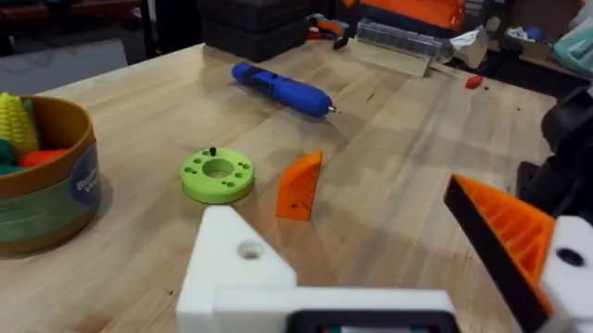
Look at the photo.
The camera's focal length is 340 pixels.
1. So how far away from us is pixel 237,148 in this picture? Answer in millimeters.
About 486 millimeters.
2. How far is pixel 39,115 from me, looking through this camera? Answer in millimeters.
About 349 millimeters.
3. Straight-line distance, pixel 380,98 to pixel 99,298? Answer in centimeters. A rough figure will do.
About 58 centimeters.
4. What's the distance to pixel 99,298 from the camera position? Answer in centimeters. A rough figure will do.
About 29 centimeters.
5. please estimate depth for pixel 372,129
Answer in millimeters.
About 576 millimeters.
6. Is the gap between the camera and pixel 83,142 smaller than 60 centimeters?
Yep.
